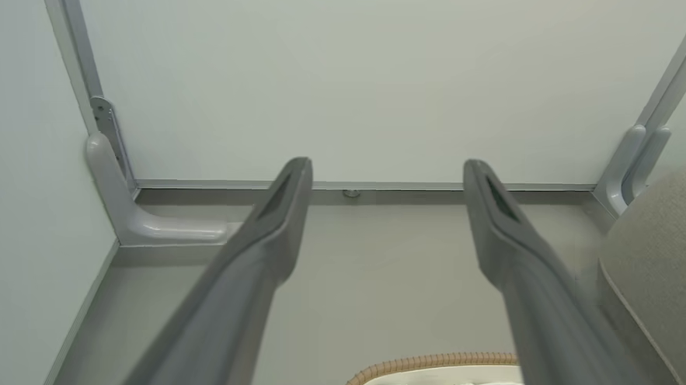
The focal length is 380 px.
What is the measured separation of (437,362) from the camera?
41.6cm

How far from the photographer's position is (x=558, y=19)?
543 mm

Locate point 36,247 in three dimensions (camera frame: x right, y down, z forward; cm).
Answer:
(-31.3, 5.6, 41.0)

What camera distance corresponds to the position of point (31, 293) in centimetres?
40.8

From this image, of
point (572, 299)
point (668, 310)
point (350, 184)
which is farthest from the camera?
point (350, 184)

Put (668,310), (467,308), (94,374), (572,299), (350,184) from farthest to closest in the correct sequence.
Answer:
1. (350,184)
2. (467,308)
3. (94,374)
4. (668,310)
5. (572,299)

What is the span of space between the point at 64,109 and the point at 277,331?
1.315ft

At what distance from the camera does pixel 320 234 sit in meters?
0.735

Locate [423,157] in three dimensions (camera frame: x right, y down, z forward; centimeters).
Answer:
(15.6, -6.9, 70.6)

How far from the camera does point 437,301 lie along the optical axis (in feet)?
2.111

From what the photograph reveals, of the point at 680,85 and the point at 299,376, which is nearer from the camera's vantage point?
the point at 299,376

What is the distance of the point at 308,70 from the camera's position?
573 millimetres

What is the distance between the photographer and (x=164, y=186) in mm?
705

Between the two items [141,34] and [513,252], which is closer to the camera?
[513,252]

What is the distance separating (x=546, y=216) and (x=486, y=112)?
32.3 cm

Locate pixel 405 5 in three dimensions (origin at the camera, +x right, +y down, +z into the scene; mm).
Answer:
(91, -274, 515)

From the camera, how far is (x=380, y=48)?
1.826 ft

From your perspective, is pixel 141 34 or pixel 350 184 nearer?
pixel 141 34

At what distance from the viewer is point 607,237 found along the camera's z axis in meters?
0.572

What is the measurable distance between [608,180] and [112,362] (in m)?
0.946

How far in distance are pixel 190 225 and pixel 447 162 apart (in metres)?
0.463

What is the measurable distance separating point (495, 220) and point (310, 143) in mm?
599

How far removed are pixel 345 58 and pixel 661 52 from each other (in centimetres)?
57.1
